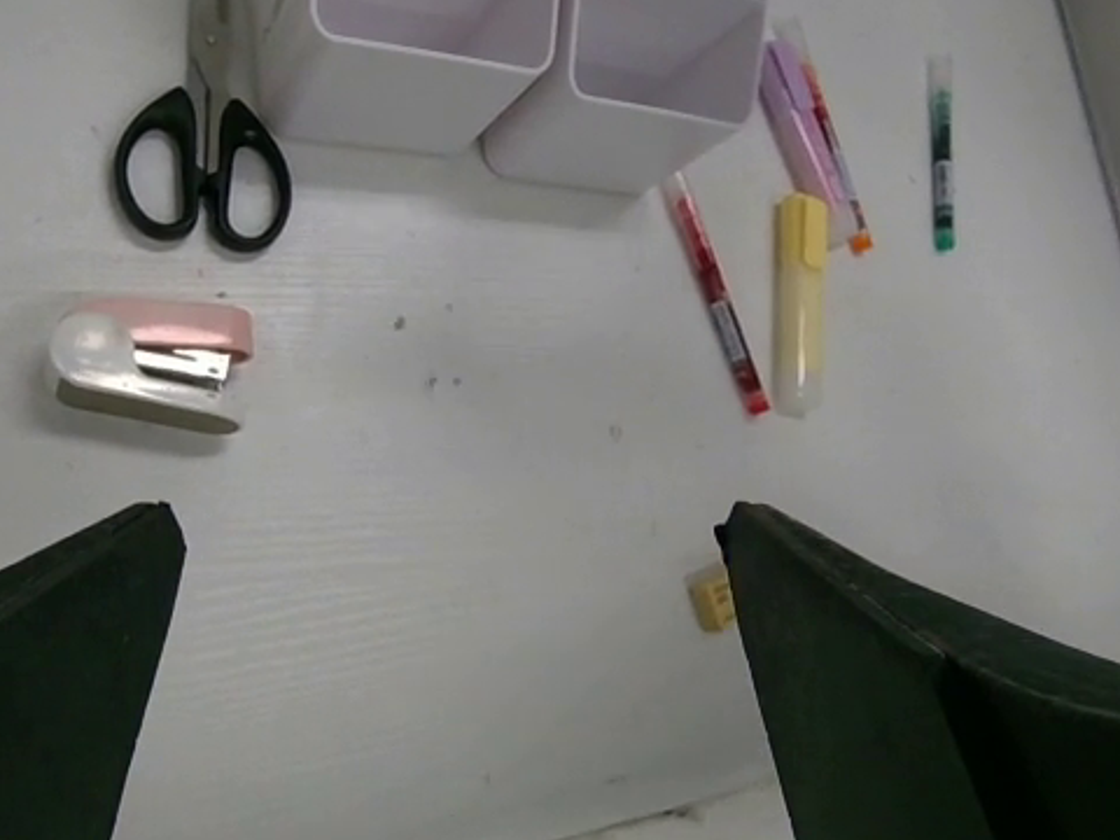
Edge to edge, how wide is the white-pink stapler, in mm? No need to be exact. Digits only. 39
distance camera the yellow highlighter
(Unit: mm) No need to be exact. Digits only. 476
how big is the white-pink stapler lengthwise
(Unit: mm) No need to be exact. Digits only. 57
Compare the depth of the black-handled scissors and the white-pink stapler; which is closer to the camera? white-pink stapler
